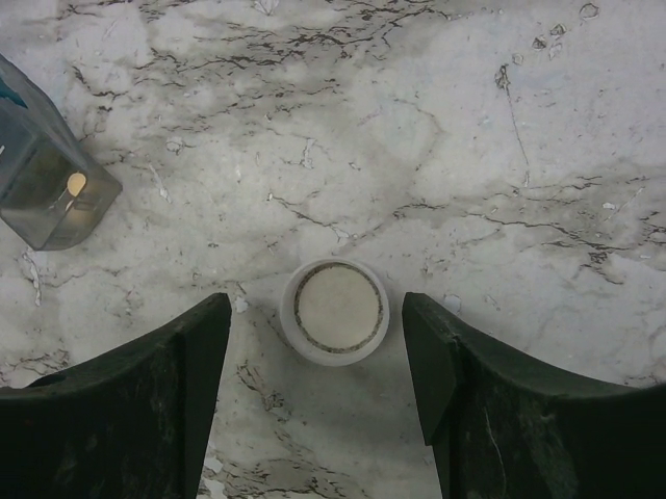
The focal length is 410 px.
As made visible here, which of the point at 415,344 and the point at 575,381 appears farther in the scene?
the point at 415,344

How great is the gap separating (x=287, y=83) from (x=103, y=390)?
133 mm

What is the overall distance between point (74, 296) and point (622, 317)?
0.721ft

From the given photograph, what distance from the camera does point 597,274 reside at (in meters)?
0.14

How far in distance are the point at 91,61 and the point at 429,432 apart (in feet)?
0.66

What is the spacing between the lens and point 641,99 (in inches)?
5.45

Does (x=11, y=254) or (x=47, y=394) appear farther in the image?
(x=11, y=254)

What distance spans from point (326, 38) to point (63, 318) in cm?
16.6

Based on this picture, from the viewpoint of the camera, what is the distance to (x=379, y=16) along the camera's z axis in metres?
0.16

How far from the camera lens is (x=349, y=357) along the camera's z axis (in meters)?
0.16

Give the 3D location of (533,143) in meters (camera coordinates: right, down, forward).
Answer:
(0.071, -0.038, 0.145)

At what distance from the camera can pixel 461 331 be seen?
10.3 cm

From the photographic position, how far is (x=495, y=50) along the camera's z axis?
0.484 feet

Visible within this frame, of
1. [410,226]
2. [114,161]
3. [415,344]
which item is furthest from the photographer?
[114,161]

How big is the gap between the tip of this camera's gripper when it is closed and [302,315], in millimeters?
15

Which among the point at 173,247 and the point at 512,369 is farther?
the point at 173,247

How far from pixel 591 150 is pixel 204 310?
0.14 metres

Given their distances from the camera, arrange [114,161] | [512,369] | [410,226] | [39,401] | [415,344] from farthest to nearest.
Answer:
[114,161] > [410,226] > [415,344] > [512,369] > [39,401]

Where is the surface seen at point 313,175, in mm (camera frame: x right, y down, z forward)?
(-8, -30, 160)

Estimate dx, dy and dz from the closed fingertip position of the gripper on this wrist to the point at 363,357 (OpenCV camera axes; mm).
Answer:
(18, 22, 6)

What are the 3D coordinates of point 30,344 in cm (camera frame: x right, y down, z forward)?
(-14.0, 4.3, 18.6)

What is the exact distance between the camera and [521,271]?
146 millimetres

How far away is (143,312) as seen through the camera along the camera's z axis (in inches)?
6.88

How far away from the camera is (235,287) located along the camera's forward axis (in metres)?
0.17

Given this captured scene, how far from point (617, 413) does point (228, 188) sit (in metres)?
0.15

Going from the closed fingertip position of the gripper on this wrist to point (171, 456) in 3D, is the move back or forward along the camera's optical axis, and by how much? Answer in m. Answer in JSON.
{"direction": "back", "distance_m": 0.057}

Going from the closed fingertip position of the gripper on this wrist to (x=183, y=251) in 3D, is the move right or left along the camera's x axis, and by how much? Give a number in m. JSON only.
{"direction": "left", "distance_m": 0.056}
